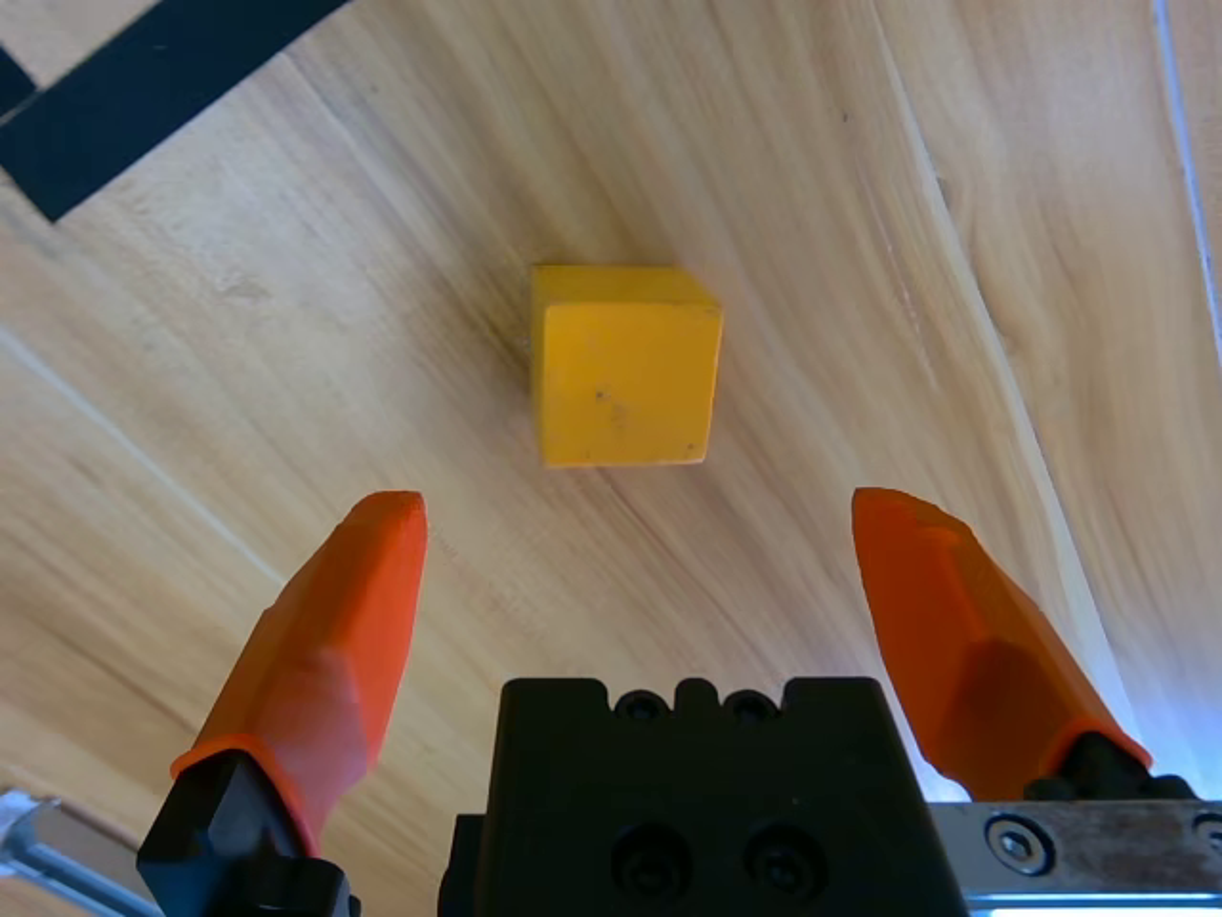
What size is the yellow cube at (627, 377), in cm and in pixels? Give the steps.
Real size ≈ 4.9 cm
Edge pixels: (627, 268), (627, 463)
Size in the image = 463 - 268 = 195 px
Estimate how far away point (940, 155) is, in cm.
19.9
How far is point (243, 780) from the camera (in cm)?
8.2
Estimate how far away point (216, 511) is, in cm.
20.9
